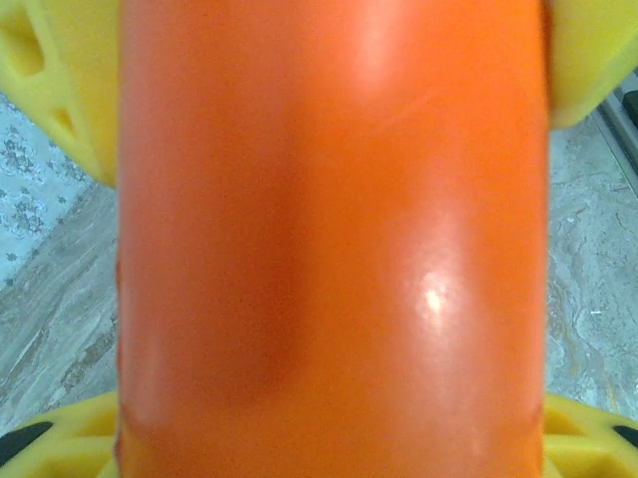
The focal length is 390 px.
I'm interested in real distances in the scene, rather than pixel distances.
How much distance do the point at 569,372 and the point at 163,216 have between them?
28.7 cm

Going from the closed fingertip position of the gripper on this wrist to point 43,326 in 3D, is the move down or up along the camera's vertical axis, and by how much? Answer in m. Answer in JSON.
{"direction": "down", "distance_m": 0.062}

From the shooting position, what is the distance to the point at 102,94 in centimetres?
6.2

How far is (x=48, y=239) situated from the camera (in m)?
0.56

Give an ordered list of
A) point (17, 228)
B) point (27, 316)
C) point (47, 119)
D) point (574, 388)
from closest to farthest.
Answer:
point (47, 119) < point (574, 388) < point (27, 316) < point (17, 228)

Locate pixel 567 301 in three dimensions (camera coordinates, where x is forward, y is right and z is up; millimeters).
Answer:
(284, 179, -45)

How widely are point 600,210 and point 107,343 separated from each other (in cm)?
47.4

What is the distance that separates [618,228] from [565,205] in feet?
0.15

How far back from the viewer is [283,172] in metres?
0.04

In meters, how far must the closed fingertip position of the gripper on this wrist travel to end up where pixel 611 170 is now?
0.39

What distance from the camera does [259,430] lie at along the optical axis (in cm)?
4.3

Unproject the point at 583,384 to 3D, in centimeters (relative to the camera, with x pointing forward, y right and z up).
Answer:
(24.5, 16.5, -9.2)

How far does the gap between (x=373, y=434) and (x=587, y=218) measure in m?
0.36

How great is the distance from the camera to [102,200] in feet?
1.96

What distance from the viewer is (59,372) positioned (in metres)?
0.38

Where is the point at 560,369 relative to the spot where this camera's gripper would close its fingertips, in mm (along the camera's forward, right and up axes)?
(162, 154, -51)

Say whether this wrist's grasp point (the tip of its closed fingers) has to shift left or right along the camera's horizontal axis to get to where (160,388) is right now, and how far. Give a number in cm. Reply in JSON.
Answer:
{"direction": "left", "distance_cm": 2.1}

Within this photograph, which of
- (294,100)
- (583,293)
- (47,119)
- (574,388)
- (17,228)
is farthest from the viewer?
(17,228)

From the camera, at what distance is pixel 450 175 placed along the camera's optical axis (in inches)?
1.68

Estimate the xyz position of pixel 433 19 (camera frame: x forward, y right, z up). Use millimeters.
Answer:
(42, 12, 24)

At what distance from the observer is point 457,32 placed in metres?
0.04

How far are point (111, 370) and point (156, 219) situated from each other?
1.265 feet

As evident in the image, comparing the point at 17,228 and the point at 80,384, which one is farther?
the point at 17,228

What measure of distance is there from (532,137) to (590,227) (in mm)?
337

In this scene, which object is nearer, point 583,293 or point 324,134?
point 324,134

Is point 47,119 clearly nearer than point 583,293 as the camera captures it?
Yes

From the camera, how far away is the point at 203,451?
0.04 m
